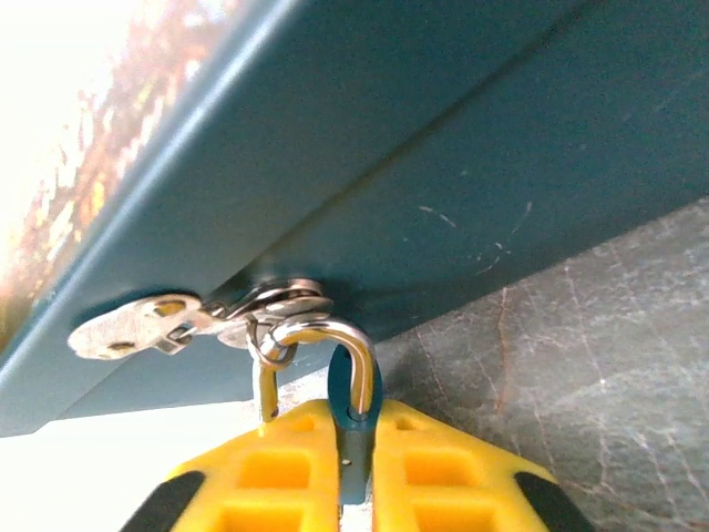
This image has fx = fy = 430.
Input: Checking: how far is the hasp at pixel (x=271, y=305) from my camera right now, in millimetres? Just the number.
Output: 70
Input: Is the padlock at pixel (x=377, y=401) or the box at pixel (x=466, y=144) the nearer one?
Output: box
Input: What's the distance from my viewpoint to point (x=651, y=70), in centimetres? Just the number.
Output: 4.5
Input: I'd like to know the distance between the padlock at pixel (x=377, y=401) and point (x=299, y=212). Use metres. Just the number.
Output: 0.049
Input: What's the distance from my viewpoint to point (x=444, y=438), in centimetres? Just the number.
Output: 7.5
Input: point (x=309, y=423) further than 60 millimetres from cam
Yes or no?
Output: Yes
